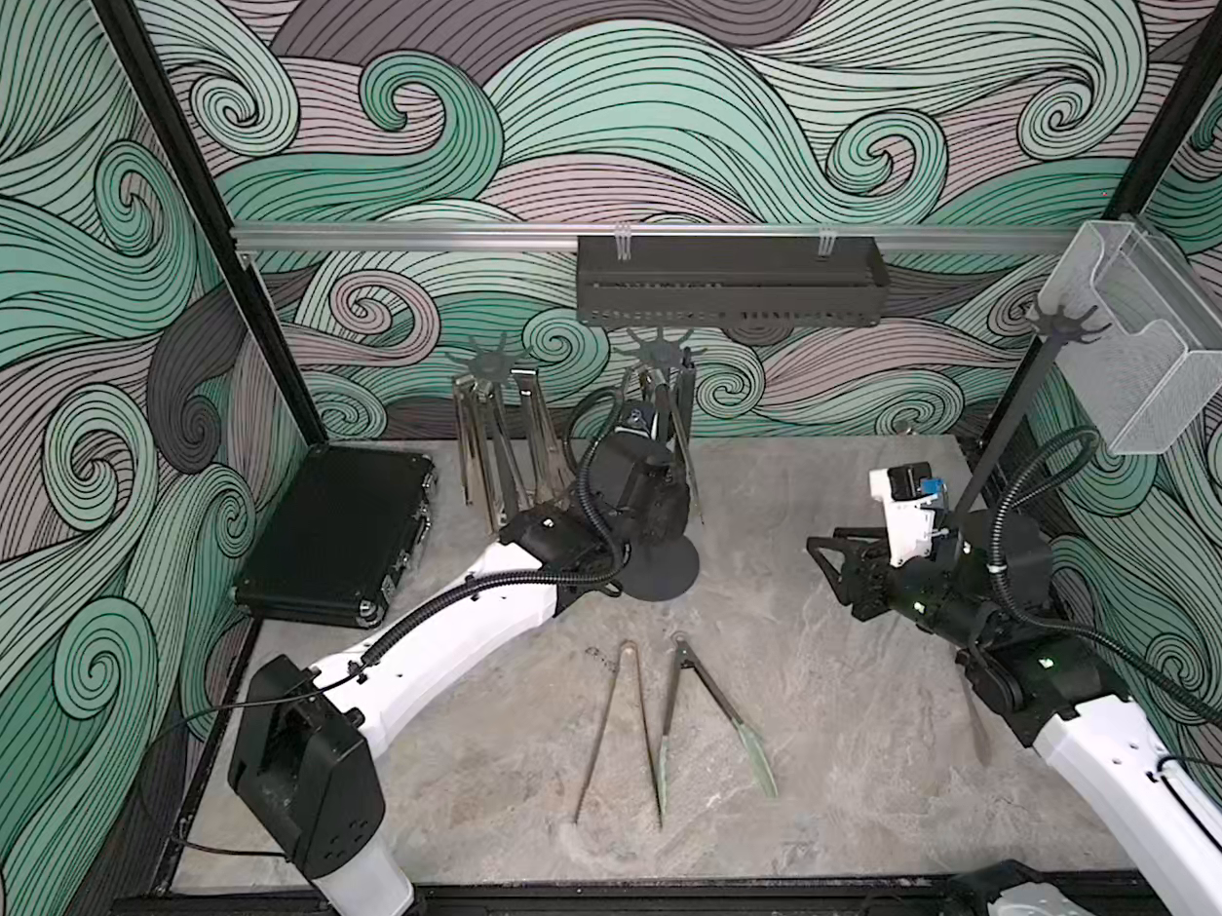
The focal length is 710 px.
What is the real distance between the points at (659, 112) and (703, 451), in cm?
53.1
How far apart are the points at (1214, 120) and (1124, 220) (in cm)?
13.0
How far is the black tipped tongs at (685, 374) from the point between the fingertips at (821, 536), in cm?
22.8
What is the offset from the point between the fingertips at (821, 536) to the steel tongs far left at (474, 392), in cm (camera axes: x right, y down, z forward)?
-36.3, -15.0, -1.5
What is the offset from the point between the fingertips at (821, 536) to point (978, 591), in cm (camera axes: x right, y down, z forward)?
7.8, 3.6, -17.8
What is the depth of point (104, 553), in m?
0.775
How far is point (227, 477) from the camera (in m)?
1.012
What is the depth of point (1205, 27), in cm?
79.4
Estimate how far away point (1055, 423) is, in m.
1.104
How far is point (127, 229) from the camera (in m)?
0.802
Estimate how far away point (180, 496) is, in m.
0.904
